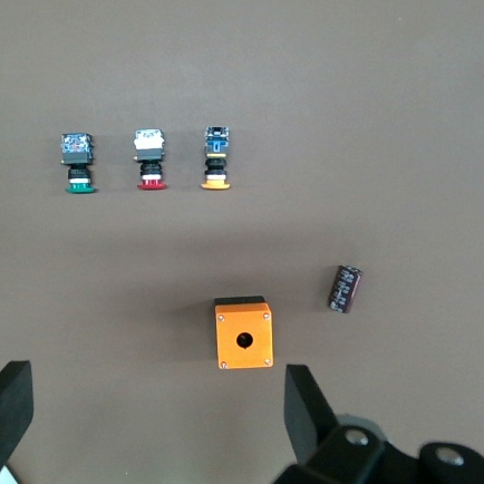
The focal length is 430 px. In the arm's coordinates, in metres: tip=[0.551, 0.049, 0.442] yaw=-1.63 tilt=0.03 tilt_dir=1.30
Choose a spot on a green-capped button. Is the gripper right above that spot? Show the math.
Green-capped button: at (77, 161)
Where the gripper would land: (190, 225)
Gap right in the image ≈ -0.147 m
Gap up in the image ≈ 0.091 m
Image right, in the arm's axes = (cos(yaw), sin(yaw)) = (cos(-1.63), sin(-1.63)) = (-0.059, -0.998)
Image up, in the arm's axes = (-sin(yaw), cos(yaw)) = (0.998, -0.059)
Move = gap right · image right + gap up · image up = -0.147 · (-0.059, -0.998) + 0.091 · (0.998, -0.059) = (0.099, 0.141) m
New position = tip + move = (0.551, 0.049) + (0.099, 0.141) = (0.650, 0.190) m
Length of the move = √(0.099² + 0.141²) = 0.172 m
Lined up (within 0.02 m)? 0.172 ≥ 0.02, so no
